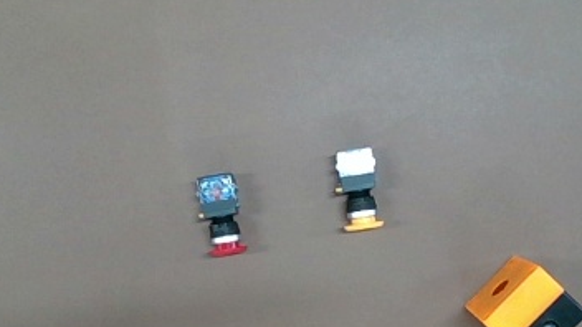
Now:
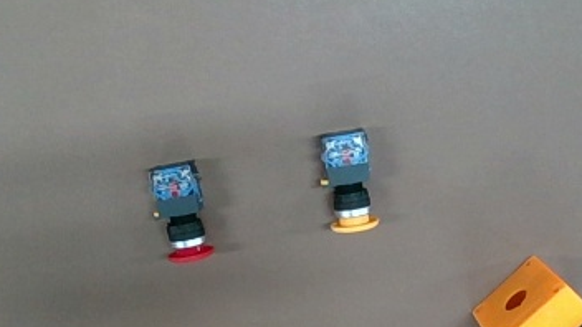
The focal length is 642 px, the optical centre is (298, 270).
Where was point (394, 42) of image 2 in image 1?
[393, 81]
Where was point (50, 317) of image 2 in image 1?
[104, 309]
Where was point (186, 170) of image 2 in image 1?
[227, 179]
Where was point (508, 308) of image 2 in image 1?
[494, 294]
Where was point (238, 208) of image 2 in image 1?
[268, 215]
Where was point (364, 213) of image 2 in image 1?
[371, 214]
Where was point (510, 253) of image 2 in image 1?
[494, 254]
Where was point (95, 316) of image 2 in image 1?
[142, 308]
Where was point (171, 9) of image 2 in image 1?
[219, 55]
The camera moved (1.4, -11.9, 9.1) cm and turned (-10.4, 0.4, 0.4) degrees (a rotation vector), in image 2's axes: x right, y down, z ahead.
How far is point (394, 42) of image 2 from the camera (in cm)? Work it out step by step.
Match in image 1: (393, 81)
Lens distortion: small
Without the rotation = (393, 81) rotated by (10.4, -0.4, -0.4) degrees = (393, -55)
Parallax in y = -55 − 42 = -97 px
Pixels from centre = -55 − 270 = -325 px
Depth = (focal length × move down − pixels from centre × move ahead) / parallax = (642 × (-11.9) − (-325) × 9.1) / (-97) = (-7639.8 − (-2957.5)) / (-97) = -4682.3 / (-97) = 48.3 cm
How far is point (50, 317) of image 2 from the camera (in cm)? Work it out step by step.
Match in image 1: (104, 309)
Lens distortion: small
Without the rotation = (104, 309) rotated by (10.4, -0.4, -0.4) degrees = (98, 193)
Parallax in y = 193 − 317 = -124 px
Pixels from centre = 193 − 270 = -77 px
Depth = (focal length × move down − pixels from centre × move ahead) / parallax = (642 × (-11.9) − (-77) × 9.1) / (-124) = (-7639.8 − (-700.7)) / (-124) = -6939.1 / (-124) = 56.0 cm
